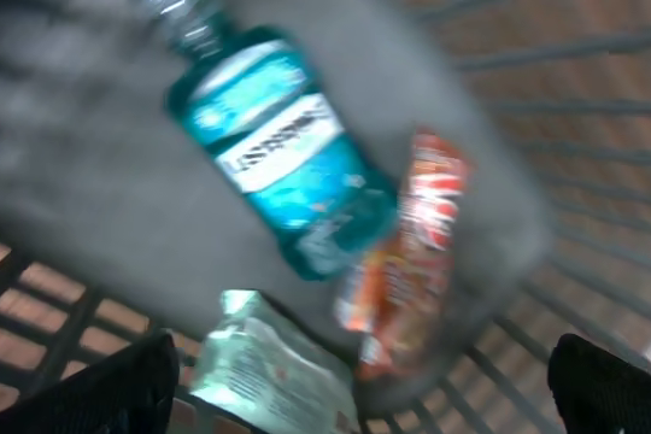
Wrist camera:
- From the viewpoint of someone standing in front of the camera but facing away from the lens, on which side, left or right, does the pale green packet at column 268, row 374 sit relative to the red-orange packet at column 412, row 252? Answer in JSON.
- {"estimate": "left"}
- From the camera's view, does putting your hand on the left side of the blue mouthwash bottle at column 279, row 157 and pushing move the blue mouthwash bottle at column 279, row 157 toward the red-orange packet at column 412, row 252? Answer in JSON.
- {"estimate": "yes"}
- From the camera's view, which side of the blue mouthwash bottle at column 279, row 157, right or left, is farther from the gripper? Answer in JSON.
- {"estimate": "left"}
